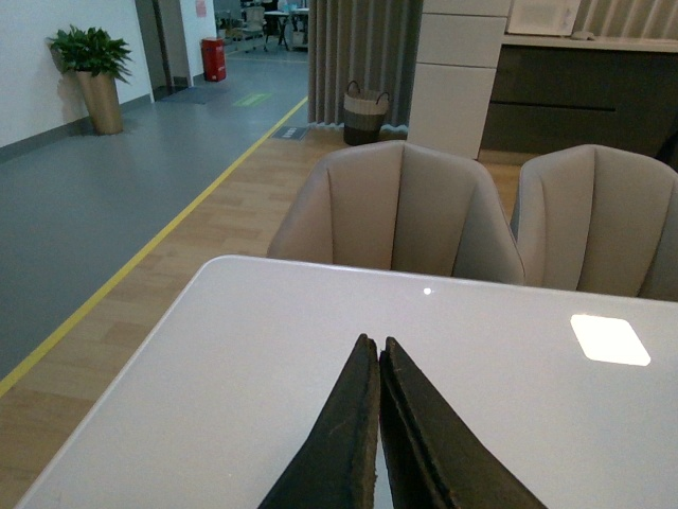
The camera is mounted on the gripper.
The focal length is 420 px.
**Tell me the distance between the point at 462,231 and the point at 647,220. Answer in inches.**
14.8 inches

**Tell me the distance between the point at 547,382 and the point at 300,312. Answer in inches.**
14.3 inches

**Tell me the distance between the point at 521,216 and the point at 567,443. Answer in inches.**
17.9 inches

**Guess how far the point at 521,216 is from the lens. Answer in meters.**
0.808 meters

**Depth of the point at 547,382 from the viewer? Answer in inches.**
21.6 inches

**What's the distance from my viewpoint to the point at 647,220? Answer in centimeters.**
82.9 centimeters

